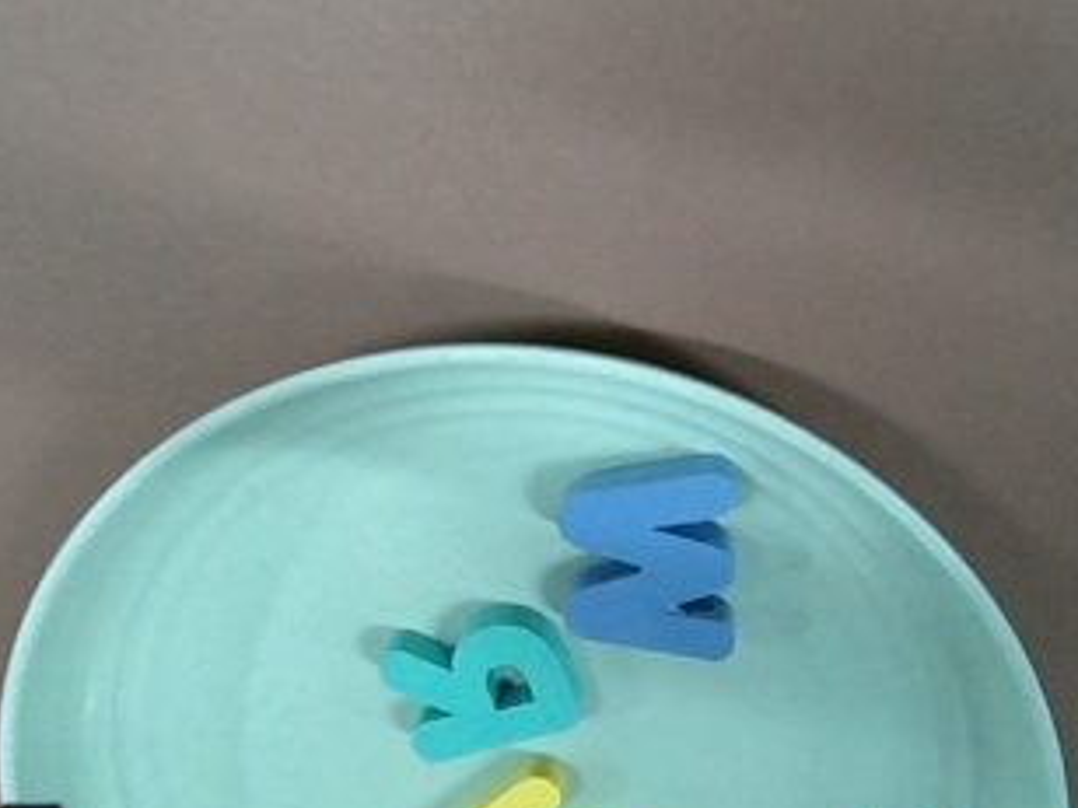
The picture puts the teal letter at (x=481, y=687) at a depth of ten inches.
